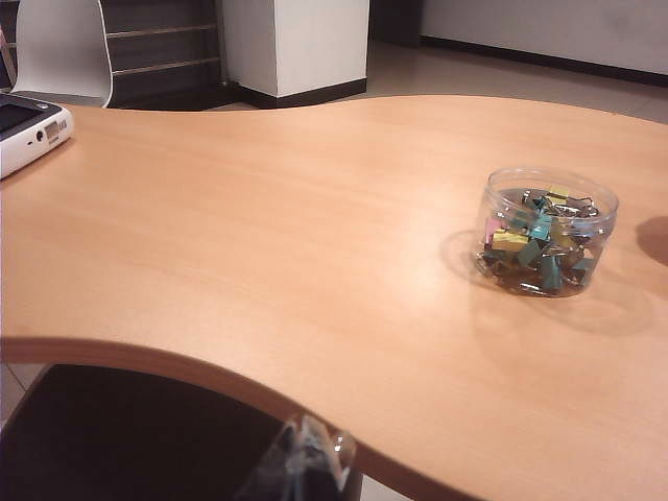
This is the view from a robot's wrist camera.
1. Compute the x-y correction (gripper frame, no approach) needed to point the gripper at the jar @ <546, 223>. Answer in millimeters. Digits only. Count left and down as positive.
-155, 70
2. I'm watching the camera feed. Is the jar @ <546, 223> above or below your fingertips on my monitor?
above
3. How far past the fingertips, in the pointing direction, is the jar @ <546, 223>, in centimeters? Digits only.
24.9
